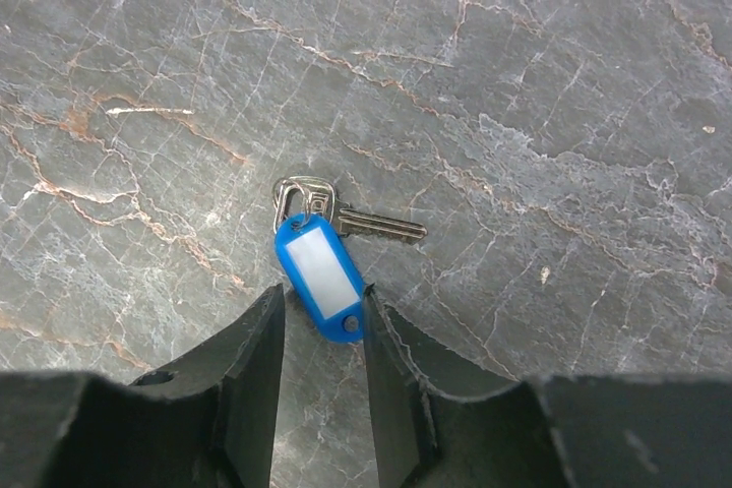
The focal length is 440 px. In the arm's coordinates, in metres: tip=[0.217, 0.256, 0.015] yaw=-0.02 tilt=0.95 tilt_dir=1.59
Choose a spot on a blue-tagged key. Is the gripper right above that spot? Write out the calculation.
Blue-tagged key: pixel (318, 266)
Going straight down, the gripper lands at: (322, 294)
Gap right in the picture ≈ -0.001 m
Gap up in the picture ≈ 0.010 m
Picture right, in the arm's axes = (cos(yaw), sin(yaw)) = (cos(-0.02), sin(-0.02)) = (1.000, -0.020)
Picture up, in the arm's axes = (-sin(yaw), cos(yaw)) = (0.020, 1.000)
Move = gap right × picture right + gap up × picture up = -0.001 × (1.000, -0.020) + 0.010 × (0.020, 1.000) = (-0.001, 0.010) m
Target = tip + move = (0.217, 0.256) + (-0.001, 0.010) = (0.216, 0.266) m
Distance to move = √((-0.001)² + 0.010²) = 0.010 m
Lined up (within 0.02 m)? 0.010 < 0.02, so yes
